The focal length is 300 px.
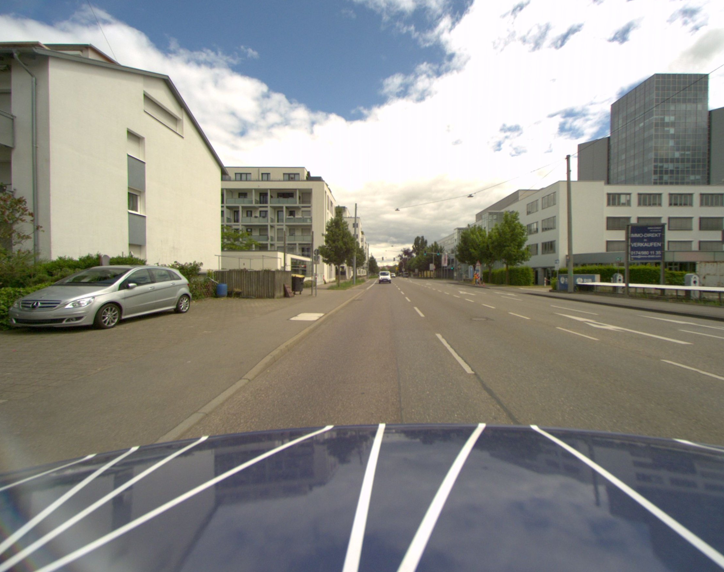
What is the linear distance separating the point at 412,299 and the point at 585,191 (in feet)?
134

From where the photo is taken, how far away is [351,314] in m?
12.2

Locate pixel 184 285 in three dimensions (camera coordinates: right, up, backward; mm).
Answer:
(-5981, 28, -10534)

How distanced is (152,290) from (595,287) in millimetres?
26209

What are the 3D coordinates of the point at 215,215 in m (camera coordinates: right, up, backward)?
(-10.39, 5.07, -21.88)

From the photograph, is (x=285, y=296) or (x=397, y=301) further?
(x=285, y=296)

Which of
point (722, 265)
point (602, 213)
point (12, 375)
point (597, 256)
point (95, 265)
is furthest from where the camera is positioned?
point (602, 213)

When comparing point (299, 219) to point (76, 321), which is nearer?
point (76, 321)

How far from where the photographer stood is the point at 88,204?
12767 millimetres

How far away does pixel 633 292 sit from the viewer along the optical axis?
18271 mm

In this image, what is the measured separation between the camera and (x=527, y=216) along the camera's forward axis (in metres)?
50.7

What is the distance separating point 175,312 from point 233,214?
42.5 metres

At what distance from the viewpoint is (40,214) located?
11.4m

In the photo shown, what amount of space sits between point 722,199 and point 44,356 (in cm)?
7299

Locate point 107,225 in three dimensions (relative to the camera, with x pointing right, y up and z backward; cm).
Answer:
(-1098, 264, -1365)

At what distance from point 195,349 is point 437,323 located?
6479 millimetres

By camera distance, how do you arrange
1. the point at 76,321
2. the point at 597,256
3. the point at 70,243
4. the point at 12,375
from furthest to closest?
the point at 597,256 → the point at 70,243 → the point at 76,321 → the point at 12,375

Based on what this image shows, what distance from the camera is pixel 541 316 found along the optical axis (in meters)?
10.0

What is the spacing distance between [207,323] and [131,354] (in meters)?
3.32

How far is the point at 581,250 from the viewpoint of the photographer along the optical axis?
135ft

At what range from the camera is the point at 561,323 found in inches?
338

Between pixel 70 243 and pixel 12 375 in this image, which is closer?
pixel 12 375

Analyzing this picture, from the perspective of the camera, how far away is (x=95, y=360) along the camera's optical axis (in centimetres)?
559
